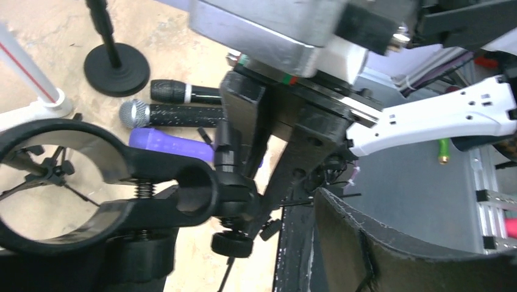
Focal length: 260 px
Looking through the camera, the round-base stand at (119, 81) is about 0.467 meters away.
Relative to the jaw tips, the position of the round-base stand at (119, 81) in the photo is higher.
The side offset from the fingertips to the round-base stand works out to 0.249 meters left.
